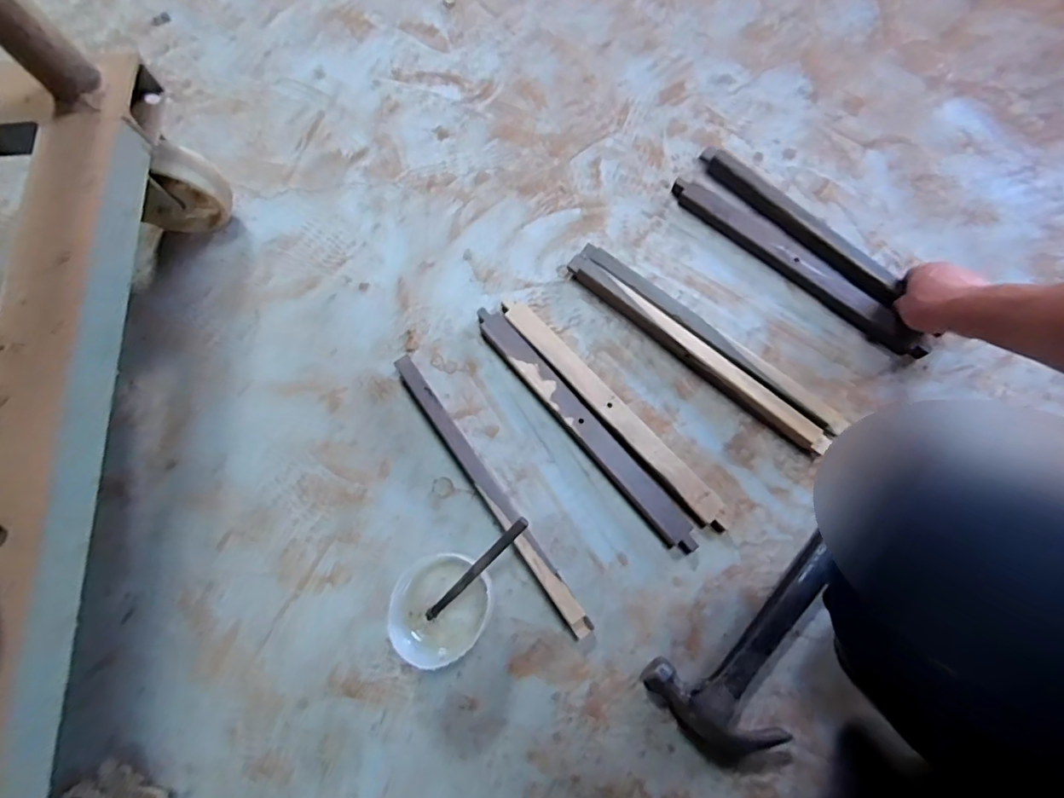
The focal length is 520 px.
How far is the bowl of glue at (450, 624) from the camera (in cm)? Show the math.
Edge pixels: (439, 553), (438, 669)
Real size ≈ 11.4 cm
Size in pixels = √((439 − 438)² + (669 − 553)²) = 116 px
Distance = focal length × real size / size in pixels = 520 × 11.4 / 116 = 51.1 cm
